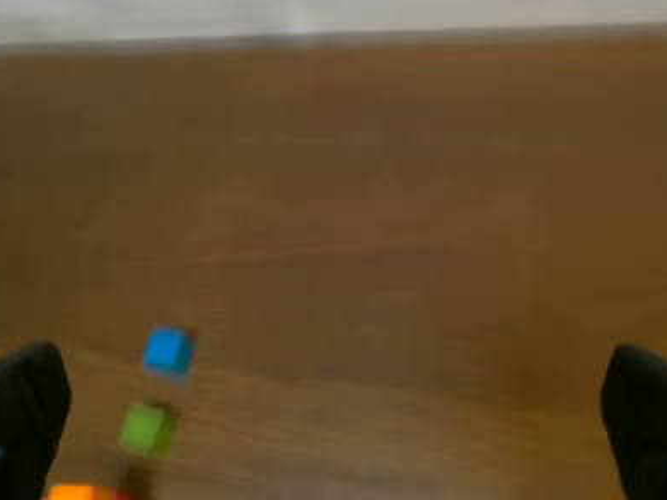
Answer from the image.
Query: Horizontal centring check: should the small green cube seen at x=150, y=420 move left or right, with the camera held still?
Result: right
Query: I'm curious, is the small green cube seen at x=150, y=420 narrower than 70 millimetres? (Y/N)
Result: Y
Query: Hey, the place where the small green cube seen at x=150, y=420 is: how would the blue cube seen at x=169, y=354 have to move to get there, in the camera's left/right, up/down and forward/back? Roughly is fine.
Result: 6 millimetres to the left, 41 millimetres down and 28 millimetres back
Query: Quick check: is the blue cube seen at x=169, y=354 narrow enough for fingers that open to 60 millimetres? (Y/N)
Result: Y
